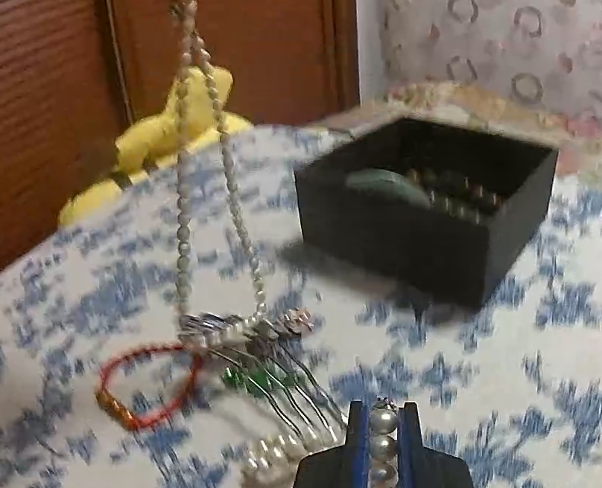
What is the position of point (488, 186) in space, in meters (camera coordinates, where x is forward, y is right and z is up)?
(0.316, 0.135, 0.045)

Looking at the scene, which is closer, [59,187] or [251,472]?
[251,472]

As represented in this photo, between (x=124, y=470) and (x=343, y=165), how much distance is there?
0.758 ft

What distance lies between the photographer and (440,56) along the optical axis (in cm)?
206.4

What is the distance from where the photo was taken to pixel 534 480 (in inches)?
5.73

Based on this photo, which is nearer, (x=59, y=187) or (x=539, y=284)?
(x=539, y=284)

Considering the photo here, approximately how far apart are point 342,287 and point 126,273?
0.531 ft

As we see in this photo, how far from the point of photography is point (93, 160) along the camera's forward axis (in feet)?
2.134

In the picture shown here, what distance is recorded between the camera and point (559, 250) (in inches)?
10.55

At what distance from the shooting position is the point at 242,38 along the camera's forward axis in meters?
1.101

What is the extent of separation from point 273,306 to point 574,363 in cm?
16.7

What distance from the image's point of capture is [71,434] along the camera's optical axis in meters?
0.203

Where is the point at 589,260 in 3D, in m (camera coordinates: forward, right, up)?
(0.255, 0.185, -0.006)

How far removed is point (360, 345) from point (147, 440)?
0.382 ft

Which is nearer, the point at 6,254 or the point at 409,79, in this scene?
the point at 6,254

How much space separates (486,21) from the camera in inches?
71.95

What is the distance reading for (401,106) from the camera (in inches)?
52.17
